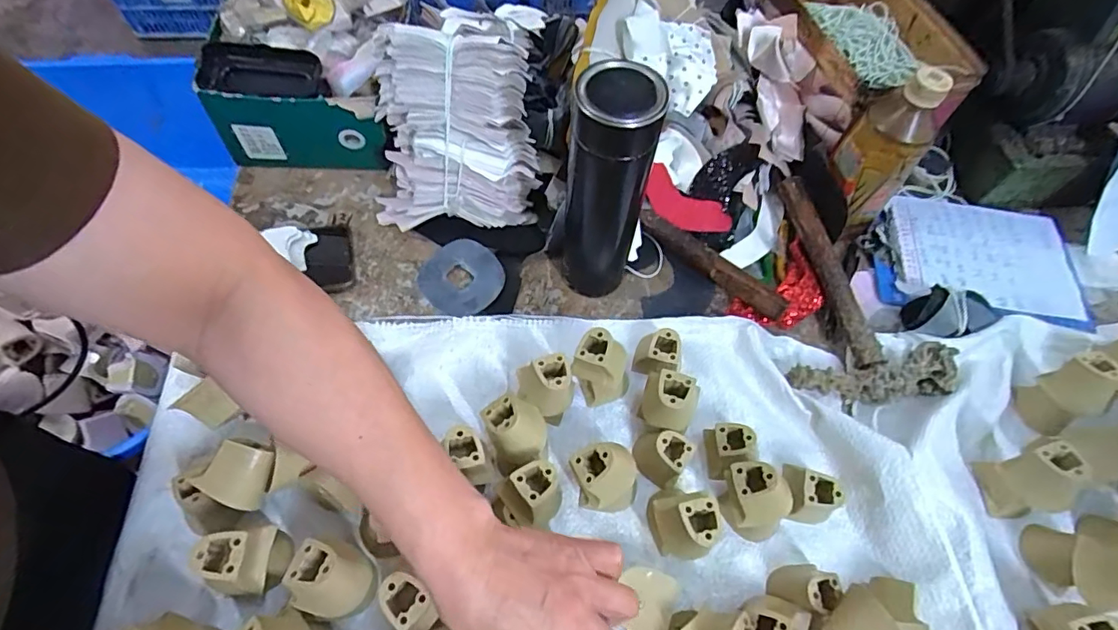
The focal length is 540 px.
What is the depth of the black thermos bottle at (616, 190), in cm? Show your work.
Opposite edges: (626, 60), (595, 297)
Physical span ≈ 20.2 cm
Span in pixels = sqrt((626 - 595)^2 + (297 - 60)^2) = 239 px
Depth = focal length * physical span / span in pixels = 540 * 20.2 / 239 = 45.6 cm
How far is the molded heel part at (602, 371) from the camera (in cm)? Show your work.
Opposite edges: (597, 327), (597, 406)
Physical span ≈ 6.8 cm
Span in pixels = 406 - 327 = 79 px
Depth = focal length * physical span / span in pixels = 540 * 6.8 / 79 = 46.5 cm
